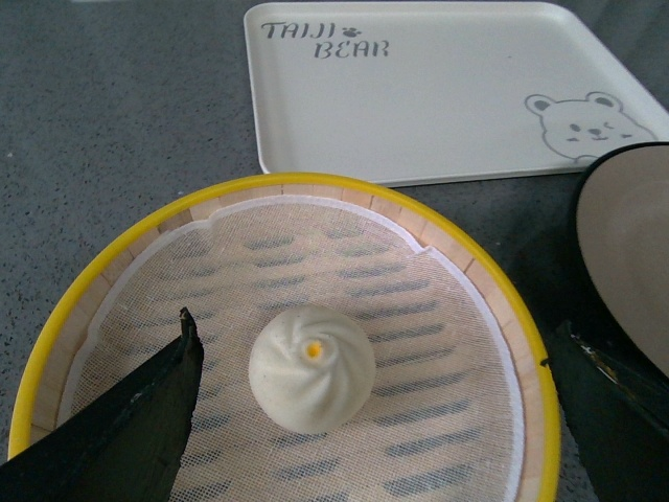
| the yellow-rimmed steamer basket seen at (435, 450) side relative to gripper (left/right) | right |
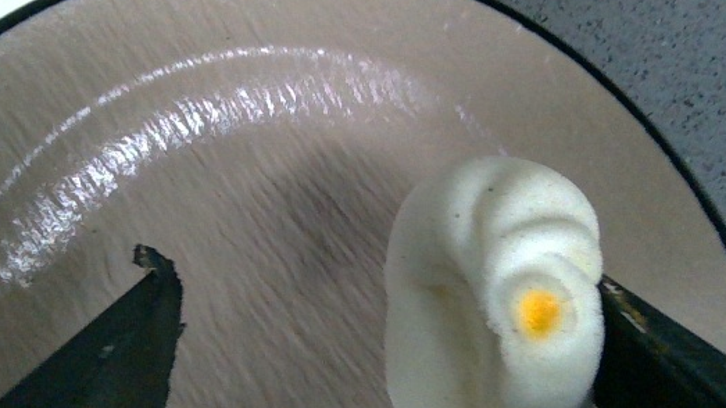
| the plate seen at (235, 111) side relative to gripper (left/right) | left |
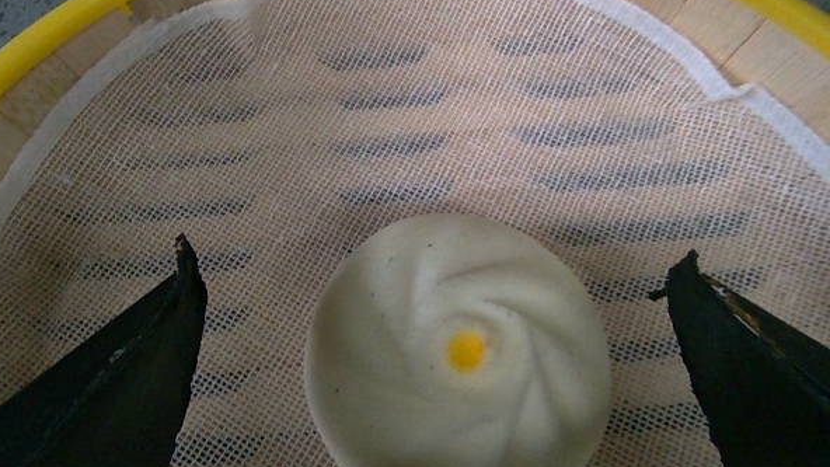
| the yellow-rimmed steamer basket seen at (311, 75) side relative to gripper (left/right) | left |
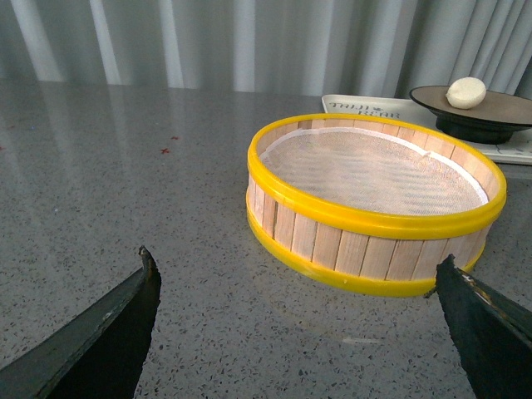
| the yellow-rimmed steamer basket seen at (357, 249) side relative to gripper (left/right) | right |
